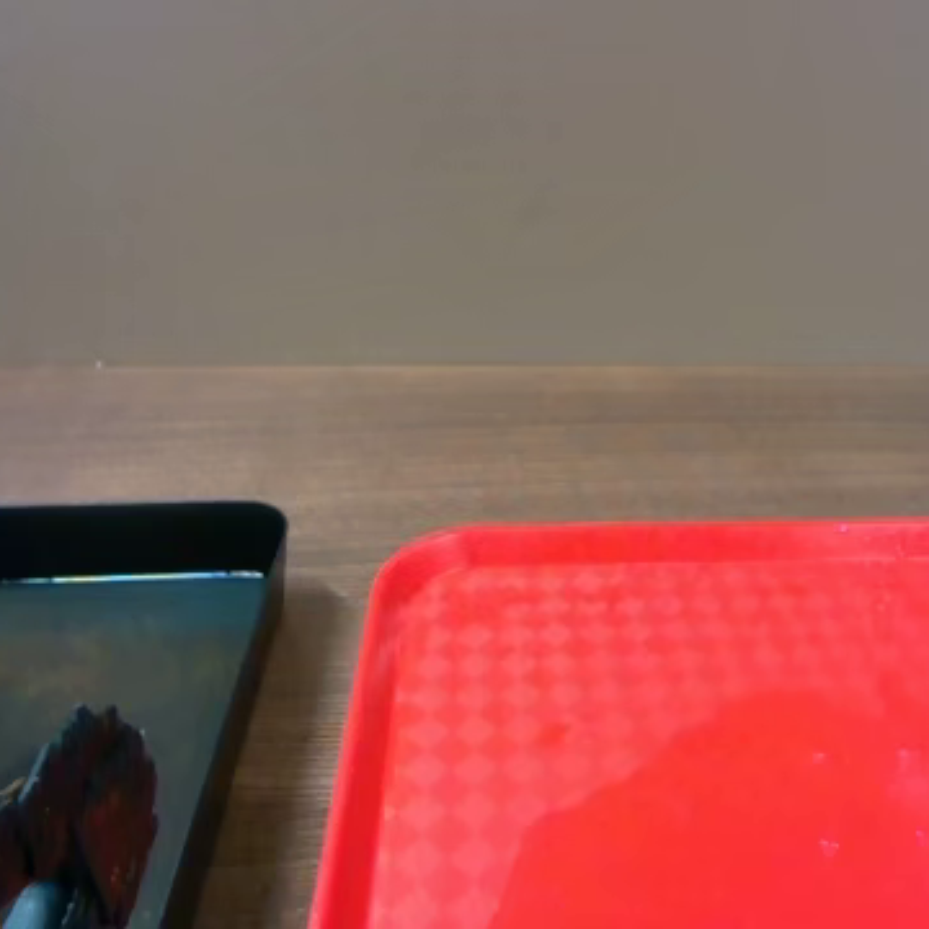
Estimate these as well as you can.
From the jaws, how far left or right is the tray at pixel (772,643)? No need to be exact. Right: 9 centimetres.
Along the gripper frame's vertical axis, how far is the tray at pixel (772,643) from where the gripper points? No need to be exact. Down: 15 centimetres.
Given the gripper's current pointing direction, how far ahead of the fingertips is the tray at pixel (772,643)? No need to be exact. 22 centimetres.
